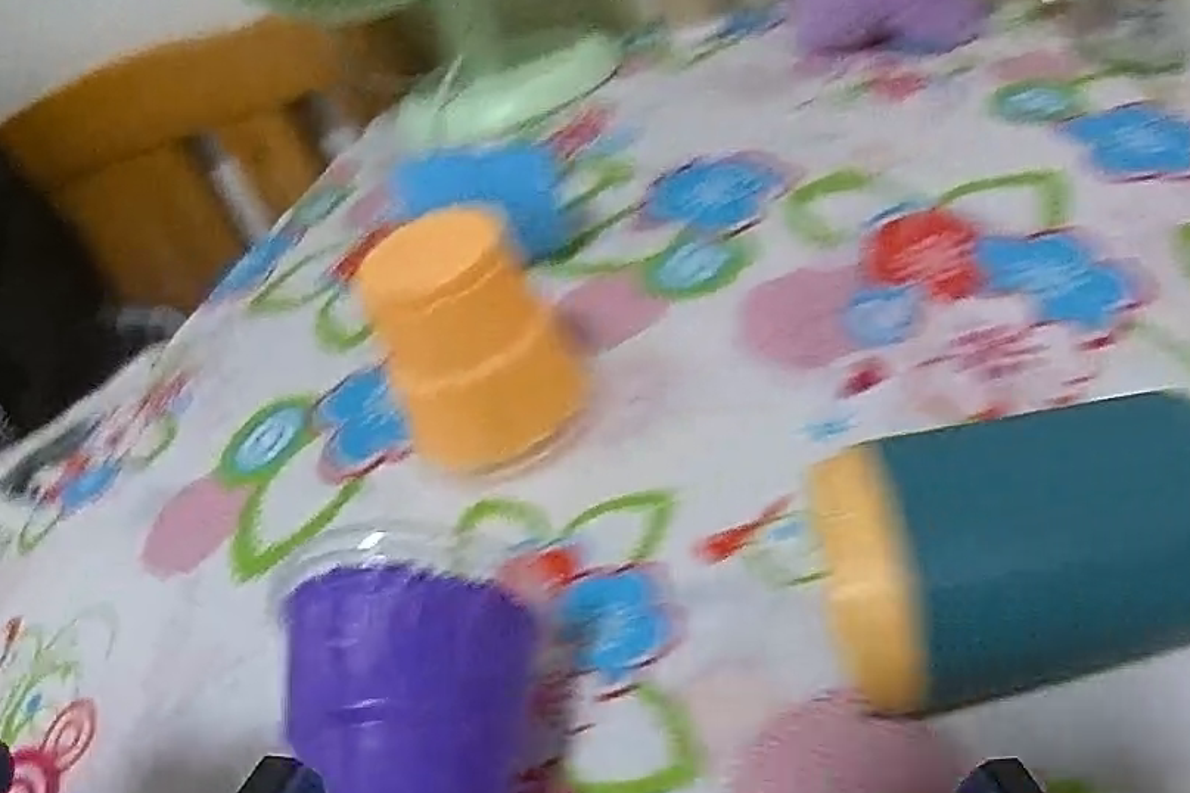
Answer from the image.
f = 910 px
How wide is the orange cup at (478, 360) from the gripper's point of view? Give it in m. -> 0.059 m
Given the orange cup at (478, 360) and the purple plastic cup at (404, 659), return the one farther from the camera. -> The orange cup
